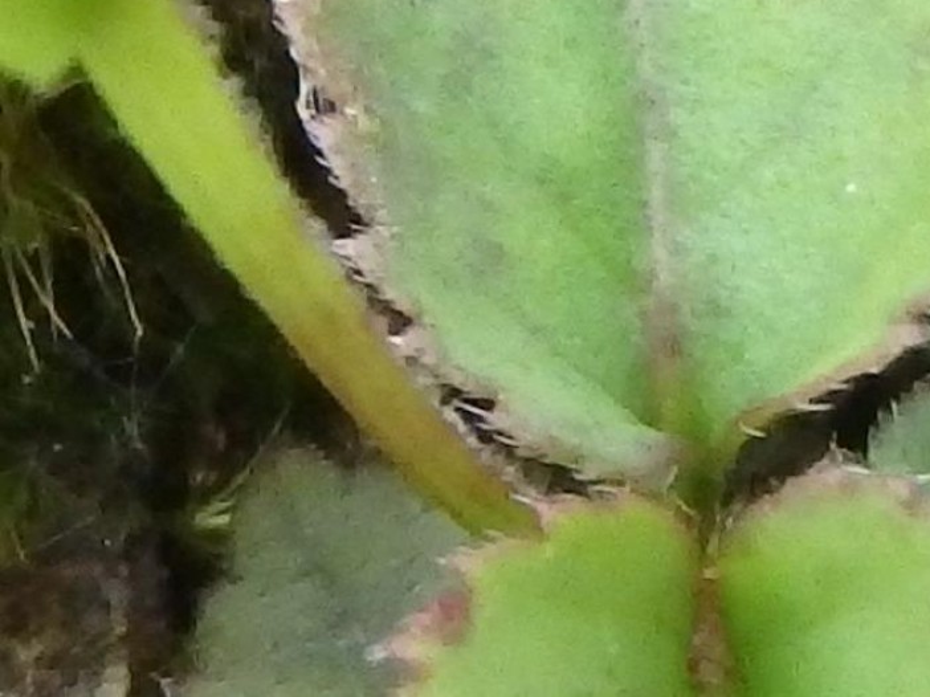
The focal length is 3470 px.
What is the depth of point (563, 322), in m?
0.06
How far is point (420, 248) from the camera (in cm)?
6.1
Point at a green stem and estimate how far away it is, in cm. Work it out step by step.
Location: (278, 245)
Opposite edges: (111, 16), (508, 532)
Size in pixels = √((508 − 111)² + (532 − 16)²) = 651 px
Real size ≈ 1.2 cm
Depth = focal length × real size ÷ size in pixels = 3470 × 1.2 ÷ 651 = 6.4 cm
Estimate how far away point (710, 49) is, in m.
0.06
